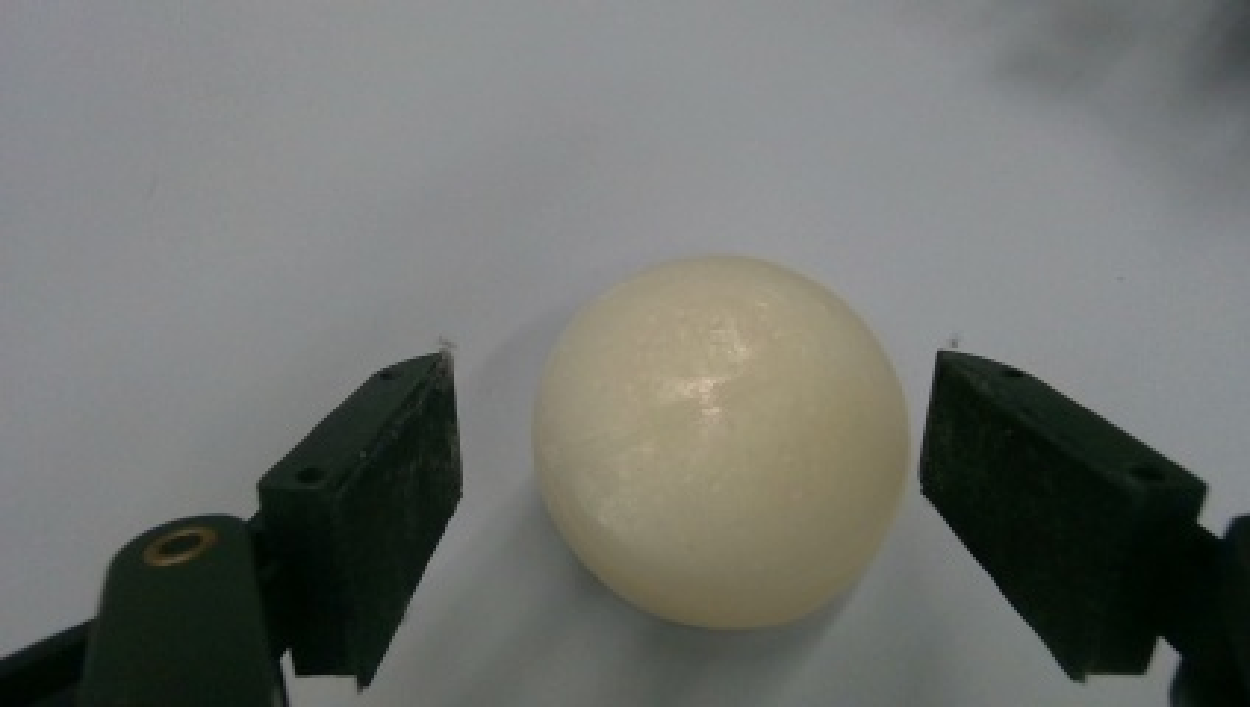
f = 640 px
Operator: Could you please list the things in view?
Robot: A cream-coloured ball, two dark gripper fingers, a white surface.
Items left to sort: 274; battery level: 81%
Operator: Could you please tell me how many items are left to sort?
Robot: 274 items
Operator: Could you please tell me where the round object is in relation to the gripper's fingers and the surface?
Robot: It is resting on the white surface, between the two gripper fingers.
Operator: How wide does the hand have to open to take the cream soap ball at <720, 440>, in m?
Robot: 0.062
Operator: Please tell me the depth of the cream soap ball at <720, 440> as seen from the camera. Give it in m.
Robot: 0.104
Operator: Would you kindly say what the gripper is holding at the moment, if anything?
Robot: It doesn't appear to be holding anything.
